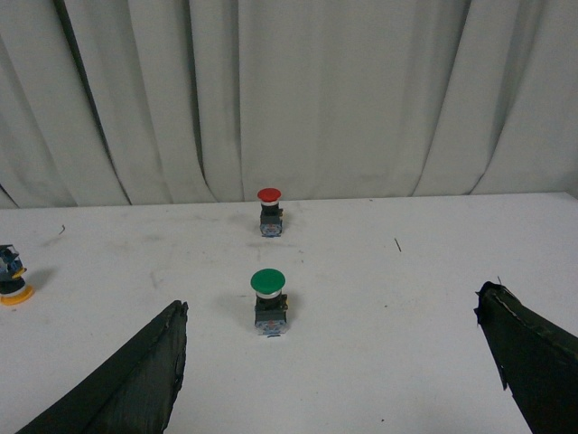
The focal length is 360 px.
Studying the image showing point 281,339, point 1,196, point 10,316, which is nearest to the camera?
point 281,339

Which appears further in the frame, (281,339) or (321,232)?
(321,232)

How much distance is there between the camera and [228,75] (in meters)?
0.559

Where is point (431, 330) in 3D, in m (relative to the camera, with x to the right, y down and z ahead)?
(0.167, 0.128, 0.422)

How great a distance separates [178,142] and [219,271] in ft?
0.800

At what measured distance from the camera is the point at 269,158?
2.122 ft

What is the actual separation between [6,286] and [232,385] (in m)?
0.338

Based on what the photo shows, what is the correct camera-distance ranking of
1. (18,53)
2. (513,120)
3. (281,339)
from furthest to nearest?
1. (513,120)
2. (18,53)
3. (281,339)

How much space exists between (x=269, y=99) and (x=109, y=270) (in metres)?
0.365

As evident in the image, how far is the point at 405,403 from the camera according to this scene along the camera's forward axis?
0.346m

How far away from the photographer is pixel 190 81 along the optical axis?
567 mm

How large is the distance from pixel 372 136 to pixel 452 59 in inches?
6.60

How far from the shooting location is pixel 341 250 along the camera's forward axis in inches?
22.17

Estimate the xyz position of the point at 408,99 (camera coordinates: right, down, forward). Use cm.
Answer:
(19.5, -19.9, 58.7)

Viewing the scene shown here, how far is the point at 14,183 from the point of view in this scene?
2.252 feet

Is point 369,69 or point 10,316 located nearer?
point 10,316

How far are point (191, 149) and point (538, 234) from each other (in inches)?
23.67

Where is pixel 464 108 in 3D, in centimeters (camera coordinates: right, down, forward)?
(28.9, -18.7, 58.9)

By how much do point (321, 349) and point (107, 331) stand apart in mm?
261

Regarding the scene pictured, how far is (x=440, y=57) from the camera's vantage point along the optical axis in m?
0.552

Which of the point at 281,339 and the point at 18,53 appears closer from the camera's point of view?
the point at 281,339

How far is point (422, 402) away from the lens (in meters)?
0.346

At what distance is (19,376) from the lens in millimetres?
385
